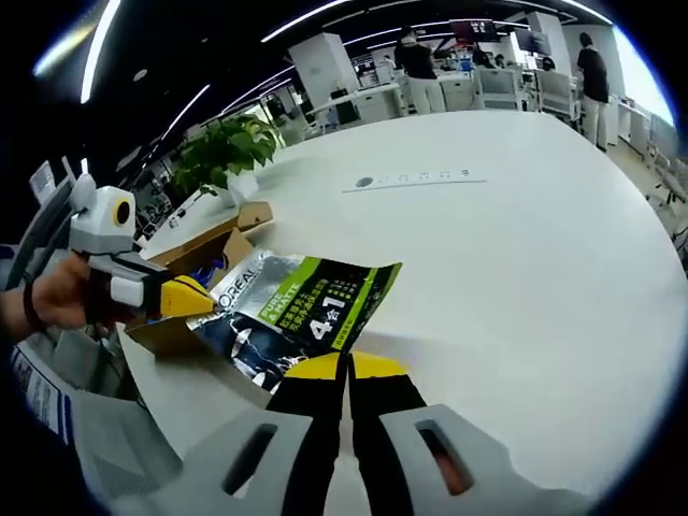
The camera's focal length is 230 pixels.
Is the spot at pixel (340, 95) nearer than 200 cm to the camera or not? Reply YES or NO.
NO

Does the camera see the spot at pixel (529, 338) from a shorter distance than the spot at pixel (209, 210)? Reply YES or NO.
YES

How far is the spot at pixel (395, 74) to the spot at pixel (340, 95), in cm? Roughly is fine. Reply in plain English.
The 3D distance between the spot at pixel (395, 74) and the spot at pixel (340, 95) comes to 133 cm.

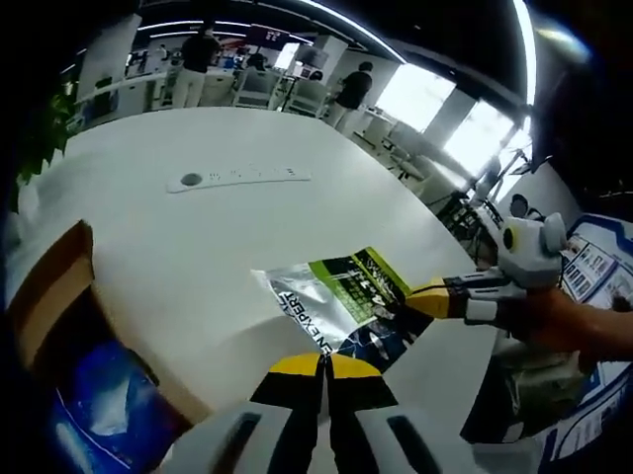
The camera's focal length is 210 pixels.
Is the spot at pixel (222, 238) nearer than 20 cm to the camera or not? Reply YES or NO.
NO

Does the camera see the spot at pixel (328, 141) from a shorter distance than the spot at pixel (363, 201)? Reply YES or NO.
NO

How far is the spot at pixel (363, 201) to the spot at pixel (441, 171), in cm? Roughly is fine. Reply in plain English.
The 3D distance between the spot at pixel (363, 201) and the spot at pixel (441, 171) comes to 170 cm.

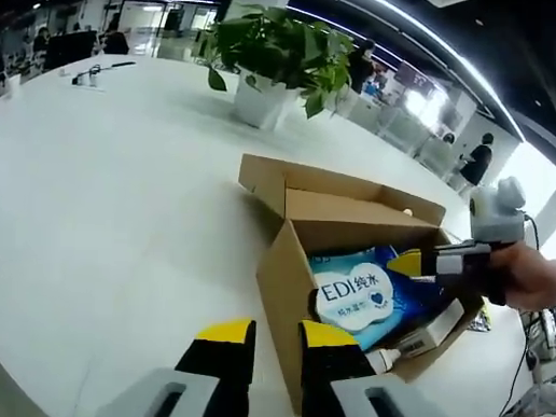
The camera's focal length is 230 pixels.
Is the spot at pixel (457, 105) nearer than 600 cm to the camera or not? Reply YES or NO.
YES

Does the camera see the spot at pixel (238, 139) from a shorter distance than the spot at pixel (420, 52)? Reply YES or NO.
YES

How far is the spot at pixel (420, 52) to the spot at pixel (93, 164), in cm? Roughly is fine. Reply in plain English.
The 3D distance between the spot at pixel (420, 52) and the spot at pixel (93, 164) comes to 583 cm.

